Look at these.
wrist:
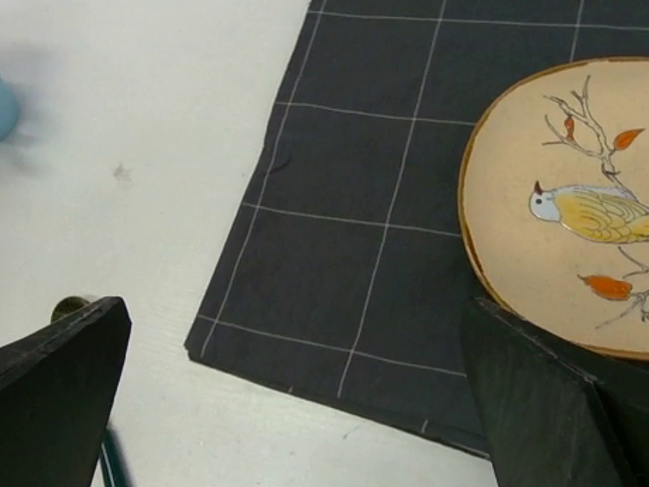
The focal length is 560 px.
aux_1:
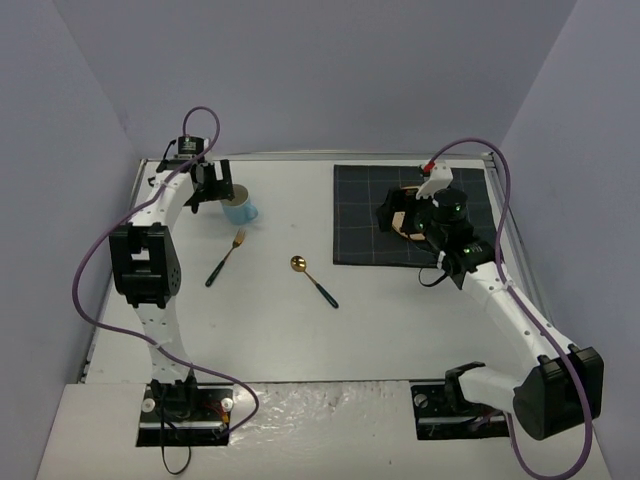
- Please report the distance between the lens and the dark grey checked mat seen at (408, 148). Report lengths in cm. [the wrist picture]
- about 40.0 centimeters
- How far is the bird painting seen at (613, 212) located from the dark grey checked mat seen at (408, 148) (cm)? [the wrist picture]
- about 13.7 centimeters
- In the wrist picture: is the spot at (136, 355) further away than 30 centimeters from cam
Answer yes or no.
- yes
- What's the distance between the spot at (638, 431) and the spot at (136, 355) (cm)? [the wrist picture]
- about 36.7 centimeters
